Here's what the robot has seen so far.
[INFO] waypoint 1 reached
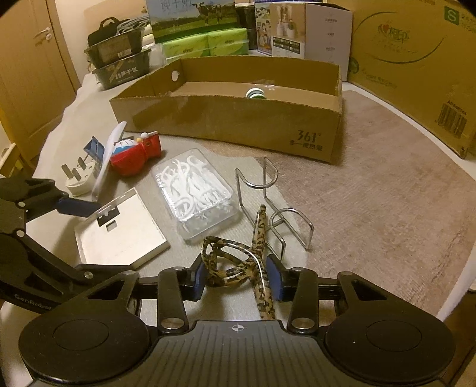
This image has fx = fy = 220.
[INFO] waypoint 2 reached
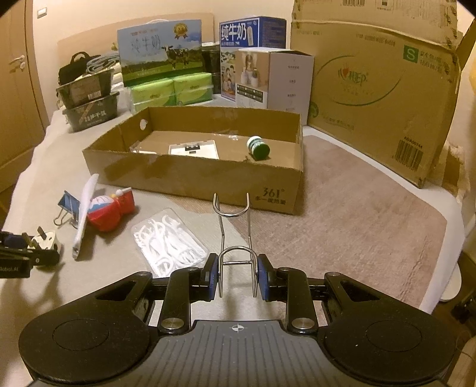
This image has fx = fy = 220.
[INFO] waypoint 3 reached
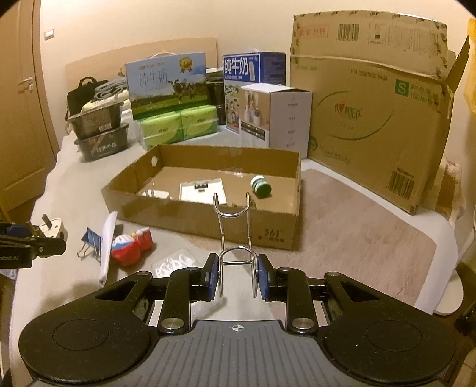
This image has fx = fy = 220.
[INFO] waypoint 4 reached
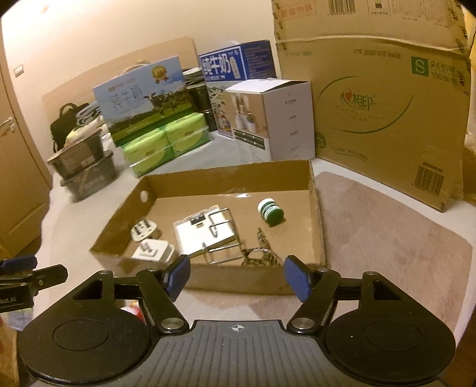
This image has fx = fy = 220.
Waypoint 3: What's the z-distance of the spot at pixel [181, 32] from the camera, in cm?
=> 144.2 centimetres
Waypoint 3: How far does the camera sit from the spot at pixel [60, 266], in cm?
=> 27.9 centimetres
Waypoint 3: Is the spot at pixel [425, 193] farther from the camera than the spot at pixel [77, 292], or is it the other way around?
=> The spot at pixel [425, 193]
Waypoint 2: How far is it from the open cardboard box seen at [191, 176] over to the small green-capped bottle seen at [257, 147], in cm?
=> 13.9 centimetres
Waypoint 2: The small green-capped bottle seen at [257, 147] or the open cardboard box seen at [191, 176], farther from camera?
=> The small green-capped bottle
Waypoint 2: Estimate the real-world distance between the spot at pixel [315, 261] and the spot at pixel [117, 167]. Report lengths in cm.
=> 29.2 centimetres
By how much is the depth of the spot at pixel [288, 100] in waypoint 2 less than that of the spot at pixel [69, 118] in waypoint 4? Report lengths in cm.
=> 69.0 centimetres
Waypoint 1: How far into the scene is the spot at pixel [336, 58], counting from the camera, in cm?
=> 36.8 centimetres
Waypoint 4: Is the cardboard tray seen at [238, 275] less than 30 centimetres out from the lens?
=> Yes
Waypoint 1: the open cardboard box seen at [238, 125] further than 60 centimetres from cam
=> No
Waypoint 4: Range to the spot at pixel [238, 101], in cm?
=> 40.3 centimetres
